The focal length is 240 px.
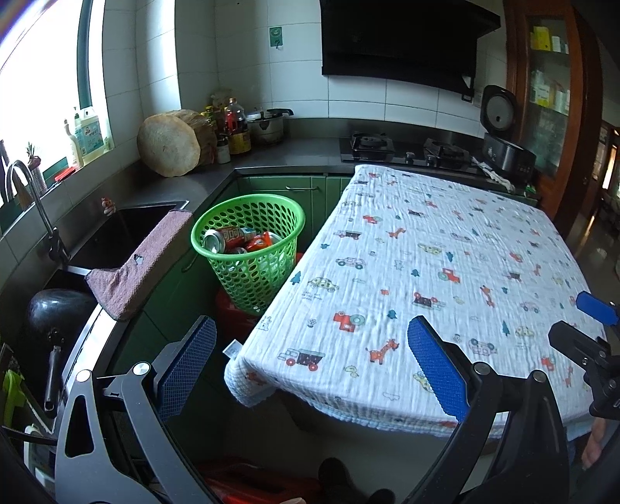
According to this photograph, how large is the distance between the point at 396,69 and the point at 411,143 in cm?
45.9

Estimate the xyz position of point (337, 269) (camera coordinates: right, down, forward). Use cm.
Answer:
(4.4, 3.3, 42.1)

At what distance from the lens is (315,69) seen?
1043mm

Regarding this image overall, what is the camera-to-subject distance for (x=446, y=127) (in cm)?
116.1

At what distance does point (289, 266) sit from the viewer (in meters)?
0.55

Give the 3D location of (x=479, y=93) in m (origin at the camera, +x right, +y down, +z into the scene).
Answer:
(1.014, -0.951, 0.943)

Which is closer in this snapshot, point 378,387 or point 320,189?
point 378,387

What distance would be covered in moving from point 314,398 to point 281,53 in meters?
1.48

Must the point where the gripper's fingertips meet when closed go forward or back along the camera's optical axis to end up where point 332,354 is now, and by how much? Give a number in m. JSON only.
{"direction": "forward", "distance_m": 0.164}

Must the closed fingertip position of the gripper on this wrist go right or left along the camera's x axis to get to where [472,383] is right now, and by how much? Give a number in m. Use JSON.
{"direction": "right", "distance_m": 0.056}

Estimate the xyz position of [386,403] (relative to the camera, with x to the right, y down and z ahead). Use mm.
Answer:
(90, 185, 236)

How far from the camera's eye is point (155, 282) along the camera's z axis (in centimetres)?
46.3

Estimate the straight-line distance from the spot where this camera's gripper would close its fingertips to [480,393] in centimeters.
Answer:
9.6

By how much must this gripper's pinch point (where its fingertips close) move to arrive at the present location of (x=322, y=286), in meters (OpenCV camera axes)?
(0.016, 0.024, 0.260)

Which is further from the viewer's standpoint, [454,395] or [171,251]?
[171,251]

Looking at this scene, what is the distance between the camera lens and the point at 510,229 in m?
0.51

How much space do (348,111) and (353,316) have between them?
1.24 meters

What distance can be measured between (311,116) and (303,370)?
52.32 inches

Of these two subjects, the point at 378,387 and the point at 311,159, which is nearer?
the point at 378,387

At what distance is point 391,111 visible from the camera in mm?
1162

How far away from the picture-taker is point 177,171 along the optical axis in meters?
0.89

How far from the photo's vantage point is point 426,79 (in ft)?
3.16

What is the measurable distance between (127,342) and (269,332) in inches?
12.90

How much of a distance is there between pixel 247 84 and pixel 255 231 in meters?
1.05

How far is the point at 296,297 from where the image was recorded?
1.226ft

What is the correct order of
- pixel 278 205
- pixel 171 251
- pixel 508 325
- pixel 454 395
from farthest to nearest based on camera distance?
pixel 278 205
pixel 171 251
pixel 508 325
pixel 454 395

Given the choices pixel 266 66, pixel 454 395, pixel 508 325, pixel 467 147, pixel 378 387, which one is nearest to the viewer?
pixel 454 395
